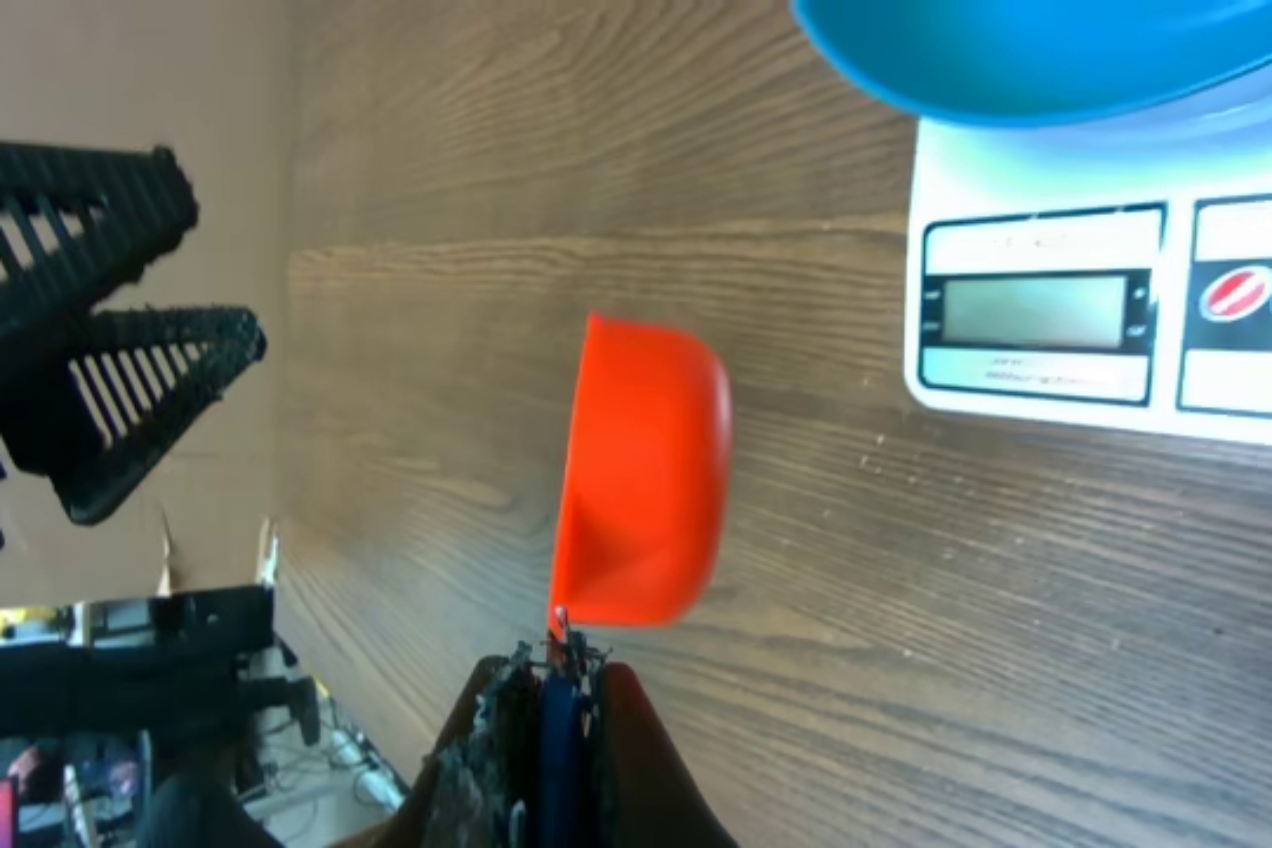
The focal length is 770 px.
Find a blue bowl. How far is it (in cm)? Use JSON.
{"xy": [988, 62], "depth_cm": 20.7}
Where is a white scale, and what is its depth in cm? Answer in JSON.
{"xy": [1122, 257], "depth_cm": 21.2}
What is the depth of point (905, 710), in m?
0.283
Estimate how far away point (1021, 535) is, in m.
0.252
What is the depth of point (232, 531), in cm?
79.9
